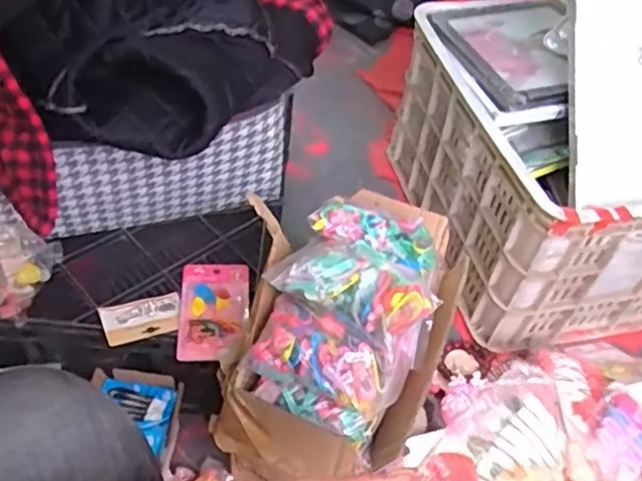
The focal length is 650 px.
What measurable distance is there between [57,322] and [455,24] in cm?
75.5

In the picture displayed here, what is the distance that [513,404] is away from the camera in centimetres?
37.1

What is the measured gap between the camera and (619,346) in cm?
104.5

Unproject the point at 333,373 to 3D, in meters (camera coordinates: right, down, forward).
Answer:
(0.012, 0.125, 0.614)

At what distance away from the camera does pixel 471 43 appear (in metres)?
1.02

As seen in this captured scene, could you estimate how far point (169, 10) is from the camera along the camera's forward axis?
704 millimetres

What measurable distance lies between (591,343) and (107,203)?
0.76 m

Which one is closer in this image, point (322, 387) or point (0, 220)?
point (322, 387)

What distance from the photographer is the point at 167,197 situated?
80.5 cm

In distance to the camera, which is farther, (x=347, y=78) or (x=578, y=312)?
(x=347, y=78)

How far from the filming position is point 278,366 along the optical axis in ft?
2.04

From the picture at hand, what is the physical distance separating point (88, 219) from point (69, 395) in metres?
0.45

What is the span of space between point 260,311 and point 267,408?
3.69 inches

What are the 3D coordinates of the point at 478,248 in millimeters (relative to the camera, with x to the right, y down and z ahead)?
(237, 13, 989)

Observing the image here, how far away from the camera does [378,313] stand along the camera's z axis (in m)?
0.61

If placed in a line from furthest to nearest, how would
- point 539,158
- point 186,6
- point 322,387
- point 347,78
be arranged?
point 347,78 > point 539,158 > point 186,6 > point 322,387

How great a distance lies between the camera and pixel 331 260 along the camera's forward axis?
2.135 feet

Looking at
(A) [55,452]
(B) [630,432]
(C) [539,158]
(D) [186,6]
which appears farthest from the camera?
(C) [539,158]

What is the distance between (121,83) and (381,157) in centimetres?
69.7

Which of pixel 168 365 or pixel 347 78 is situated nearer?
pixel 168 365

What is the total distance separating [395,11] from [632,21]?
2.386 ft

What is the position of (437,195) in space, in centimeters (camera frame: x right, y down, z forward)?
(19.3, -7.5, 108.6)

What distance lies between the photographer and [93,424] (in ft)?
1.23
